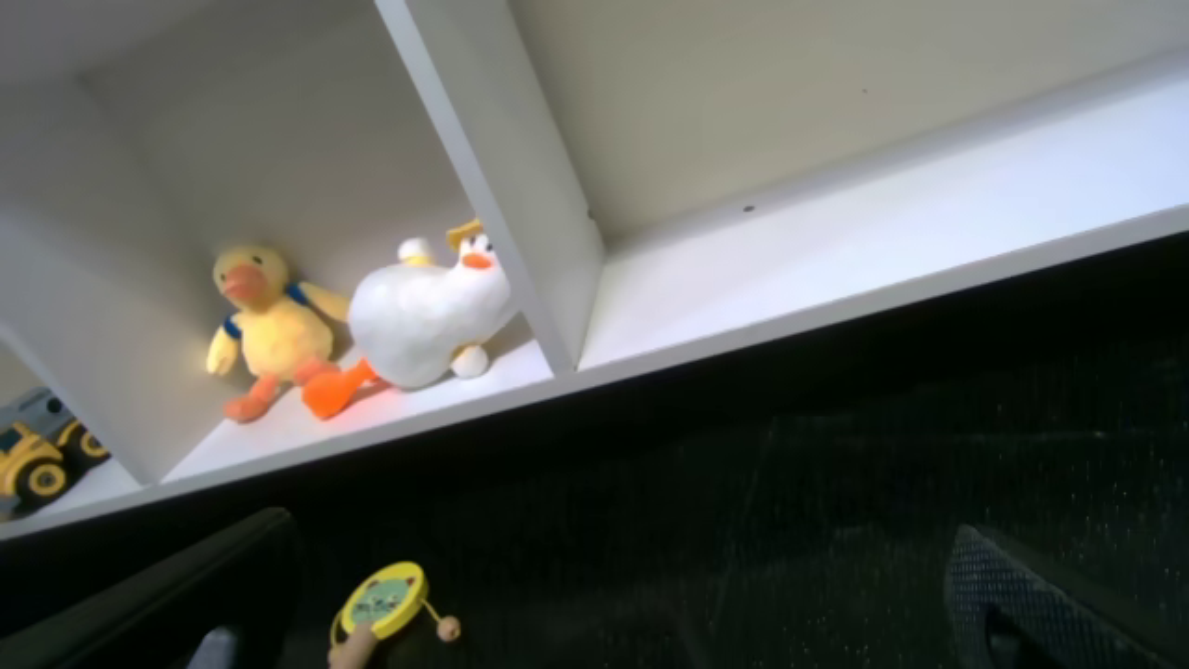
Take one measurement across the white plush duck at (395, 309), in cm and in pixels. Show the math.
True size ~ 7.3 cm
Endpoints: (383, 268), (419, 385)
Size in the image = sqrt((419 - 383)**2 + (385 - 268)**2) = 122 px
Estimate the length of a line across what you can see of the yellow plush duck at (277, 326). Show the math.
True size ~ 10.7 cm
Endpoints: (272, 401), (283, 260)
Size in the image = sqrt((283 - 272)**2 + (401 - 260)**2) = 141 px
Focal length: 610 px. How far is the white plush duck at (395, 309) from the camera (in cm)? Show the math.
Depth = focal length * true size / size in the image = 610 * 7.3 / 122 = 36.5 cm
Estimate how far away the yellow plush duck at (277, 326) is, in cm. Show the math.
Depth = focal length * true size / size in the image = 610 * 10.7 / 141 = 46.3 cm
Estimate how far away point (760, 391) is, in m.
0.40
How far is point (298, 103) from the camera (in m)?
0.42
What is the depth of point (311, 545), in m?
0.09
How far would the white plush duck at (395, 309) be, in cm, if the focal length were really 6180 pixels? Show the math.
Depth = focal length * true size / size in the image = 6180 * 7.3 / 122 = 369.8 cm
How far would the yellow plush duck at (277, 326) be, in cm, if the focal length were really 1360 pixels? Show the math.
Depth = focal length * true size / size in the image = 1360 * 10.7 / 141 = 103.2 cm
